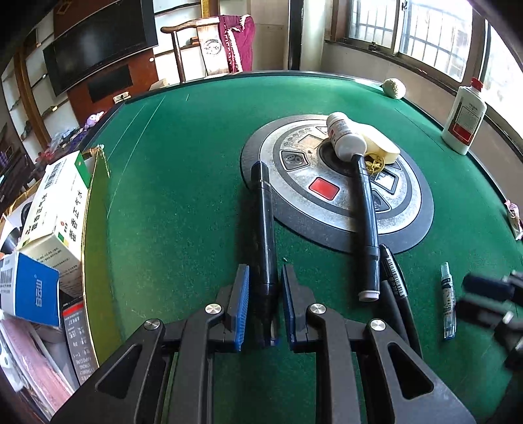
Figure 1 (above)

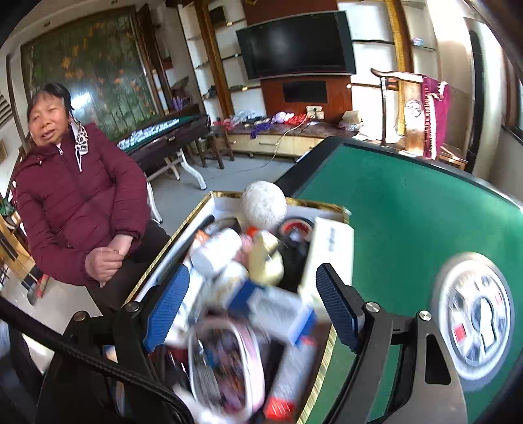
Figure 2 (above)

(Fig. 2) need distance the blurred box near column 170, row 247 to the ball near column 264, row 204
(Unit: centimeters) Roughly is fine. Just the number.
14
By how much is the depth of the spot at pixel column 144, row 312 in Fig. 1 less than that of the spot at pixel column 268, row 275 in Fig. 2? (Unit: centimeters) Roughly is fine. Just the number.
8
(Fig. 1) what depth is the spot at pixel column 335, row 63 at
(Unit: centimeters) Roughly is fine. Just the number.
125
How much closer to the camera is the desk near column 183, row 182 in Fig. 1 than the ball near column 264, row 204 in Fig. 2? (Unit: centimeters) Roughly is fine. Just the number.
6
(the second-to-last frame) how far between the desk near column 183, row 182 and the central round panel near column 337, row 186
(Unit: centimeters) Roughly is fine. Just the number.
15
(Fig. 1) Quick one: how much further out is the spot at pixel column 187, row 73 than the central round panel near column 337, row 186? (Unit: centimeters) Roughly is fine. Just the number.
57
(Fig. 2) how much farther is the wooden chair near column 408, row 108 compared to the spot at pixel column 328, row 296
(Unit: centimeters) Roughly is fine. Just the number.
55
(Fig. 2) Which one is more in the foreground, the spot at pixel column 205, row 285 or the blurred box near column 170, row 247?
spot at pixel column 205, row 285
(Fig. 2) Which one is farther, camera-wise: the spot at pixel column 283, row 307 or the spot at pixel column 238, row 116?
spot at pixel column 238, row 116
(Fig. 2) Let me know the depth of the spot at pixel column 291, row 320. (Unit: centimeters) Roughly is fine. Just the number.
13
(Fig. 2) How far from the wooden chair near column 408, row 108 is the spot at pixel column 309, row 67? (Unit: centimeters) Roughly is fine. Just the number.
123
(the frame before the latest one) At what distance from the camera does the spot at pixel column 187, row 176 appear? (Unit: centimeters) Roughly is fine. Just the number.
19
